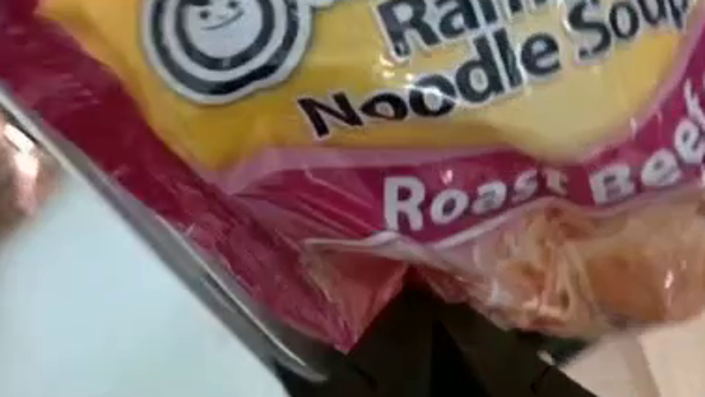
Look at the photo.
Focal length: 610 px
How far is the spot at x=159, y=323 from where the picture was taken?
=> 23.1 centimeters, roughly.
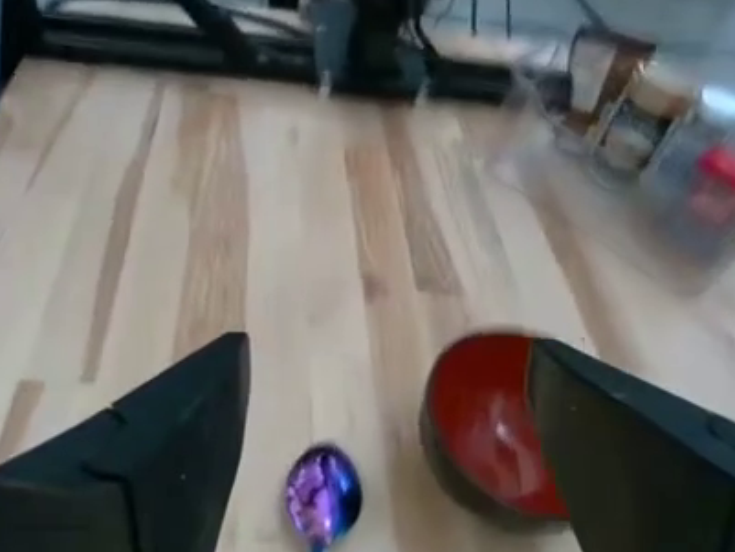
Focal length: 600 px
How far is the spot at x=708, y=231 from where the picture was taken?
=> 54.8 centimeters, roughly.
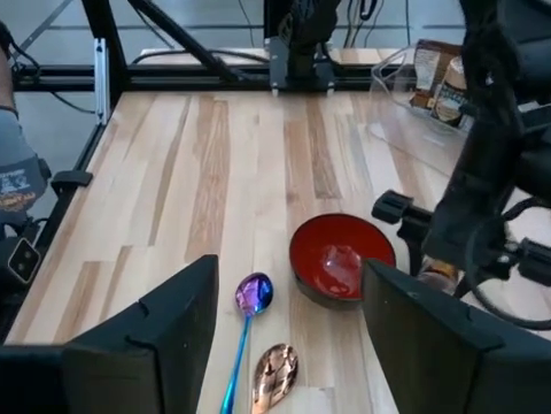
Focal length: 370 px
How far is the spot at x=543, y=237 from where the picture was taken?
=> 51.9 centimeters, roughly.
